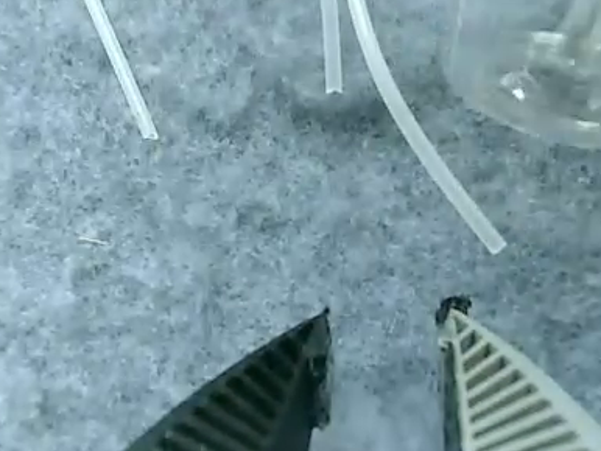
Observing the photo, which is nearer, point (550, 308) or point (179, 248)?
point (550, 308)

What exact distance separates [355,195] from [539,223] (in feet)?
0.11

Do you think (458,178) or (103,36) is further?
(103,36)

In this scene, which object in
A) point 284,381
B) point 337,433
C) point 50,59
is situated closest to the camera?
point 284,381

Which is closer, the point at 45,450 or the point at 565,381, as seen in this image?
the point at 565,381

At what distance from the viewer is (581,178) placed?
0.12m

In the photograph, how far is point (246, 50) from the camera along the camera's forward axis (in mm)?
143

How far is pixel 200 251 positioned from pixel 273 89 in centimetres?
3.6

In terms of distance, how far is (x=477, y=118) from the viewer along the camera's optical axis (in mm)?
129

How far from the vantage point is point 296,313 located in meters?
0.14

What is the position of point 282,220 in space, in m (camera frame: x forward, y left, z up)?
(0.140, 0.004, 0.001)

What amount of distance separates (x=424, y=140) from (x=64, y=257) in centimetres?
8.0

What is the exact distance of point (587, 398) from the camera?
0.12 meters

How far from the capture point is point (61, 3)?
15.7cm

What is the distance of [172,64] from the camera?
0.15 m

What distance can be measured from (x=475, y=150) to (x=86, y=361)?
91 mm

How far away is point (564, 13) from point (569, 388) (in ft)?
0.22

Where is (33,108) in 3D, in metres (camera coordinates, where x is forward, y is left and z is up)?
(0.158, 0.058, 0.025)

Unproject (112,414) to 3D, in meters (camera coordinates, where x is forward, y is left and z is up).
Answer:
(0.150, 0.039, -0.039)

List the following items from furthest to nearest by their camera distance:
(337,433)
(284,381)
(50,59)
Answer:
(50,59)
(337,433)
(284,381)

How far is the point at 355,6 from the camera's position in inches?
5.37

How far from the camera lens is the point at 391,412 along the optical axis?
13.3 cm

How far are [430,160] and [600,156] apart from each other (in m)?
0.03
